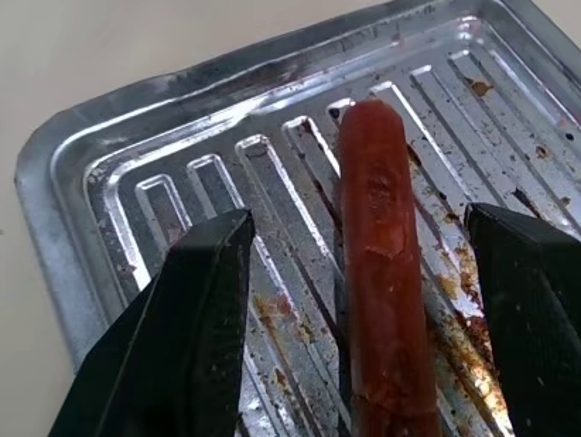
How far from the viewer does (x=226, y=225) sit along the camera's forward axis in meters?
0.098

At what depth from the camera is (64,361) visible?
12.1cm

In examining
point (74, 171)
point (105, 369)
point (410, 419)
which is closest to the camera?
point (105, 369)

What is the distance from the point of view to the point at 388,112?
133mm

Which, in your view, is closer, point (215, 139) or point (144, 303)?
point (144, 303)

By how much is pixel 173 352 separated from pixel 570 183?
0.108 m

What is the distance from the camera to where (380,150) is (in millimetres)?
125

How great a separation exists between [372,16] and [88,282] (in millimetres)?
98

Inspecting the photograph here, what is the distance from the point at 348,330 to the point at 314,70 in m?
0.068

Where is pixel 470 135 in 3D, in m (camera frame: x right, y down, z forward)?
(0.046, -0.021, 0.139)

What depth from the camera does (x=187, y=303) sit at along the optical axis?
0.071 metres

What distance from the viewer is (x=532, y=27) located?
0.474ft

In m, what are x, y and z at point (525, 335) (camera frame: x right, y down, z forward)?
(0.034, 0.017, 0.080)

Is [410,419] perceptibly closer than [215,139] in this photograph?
Yes

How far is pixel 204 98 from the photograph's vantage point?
13.8 cm

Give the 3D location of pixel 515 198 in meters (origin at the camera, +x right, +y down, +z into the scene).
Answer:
(0.054, -0.005, 0.131)

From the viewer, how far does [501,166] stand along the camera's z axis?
0.135m

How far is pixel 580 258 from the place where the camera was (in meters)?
0.073

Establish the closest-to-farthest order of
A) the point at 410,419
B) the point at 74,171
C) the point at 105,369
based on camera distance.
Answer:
the point at 105,369 < the point at 410,419 < the point at 74,171

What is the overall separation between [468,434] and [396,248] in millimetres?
39

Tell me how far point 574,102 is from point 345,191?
6.7 centimetres

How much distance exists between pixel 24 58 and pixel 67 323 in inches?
3.31
